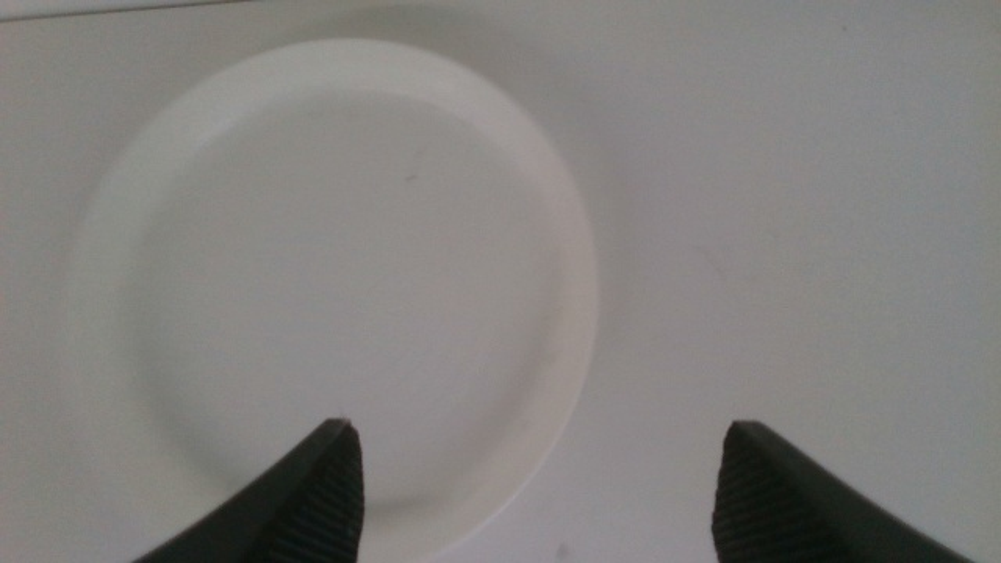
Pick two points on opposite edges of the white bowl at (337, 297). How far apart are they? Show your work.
Actual size ≈ 19.8 cm
Edge pixels: (66, 290), (597, 309)
Size in pixels = sqrt((597 - 66)^2 + (309 - 290)^2) = 531 px
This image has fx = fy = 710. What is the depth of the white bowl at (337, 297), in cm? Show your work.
Distance from the camera = focal length * actual size / size in pixels = 710 * 19.8 / 531 = 26.5 cm
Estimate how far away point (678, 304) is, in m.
0.255
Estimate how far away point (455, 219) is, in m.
0.264
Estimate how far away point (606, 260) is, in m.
0.259
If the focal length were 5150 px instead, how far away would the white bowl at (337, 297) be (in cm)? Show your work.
Distance from the camera = focal length * actual size / size in pixels = 5150 * 19.8 / 531 = 192.0 cm
